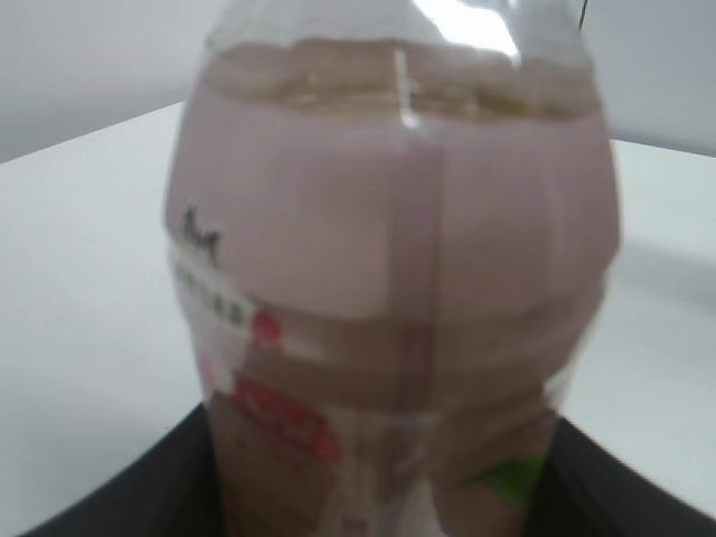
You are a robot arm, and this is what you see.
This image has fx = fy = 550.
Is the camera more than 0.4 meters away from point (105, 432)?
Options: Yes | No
No
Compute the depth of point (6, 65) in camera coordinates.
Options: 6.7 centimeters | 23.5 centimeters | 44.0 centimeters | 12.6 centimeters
44.0 centimeters
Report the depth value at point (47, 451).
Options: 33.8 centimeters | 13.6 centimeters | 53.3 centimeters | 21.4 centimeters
21.4 centimeters
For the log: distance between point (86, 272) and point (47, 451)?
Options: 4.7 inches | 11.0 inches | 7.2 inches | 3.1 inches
4.7 inches
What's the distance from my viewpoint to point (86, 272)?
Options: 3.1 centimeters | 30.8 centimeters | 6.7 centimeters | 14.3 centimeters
30.8 centimeters
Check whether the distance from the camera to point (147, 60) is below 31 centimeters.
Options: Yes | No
No
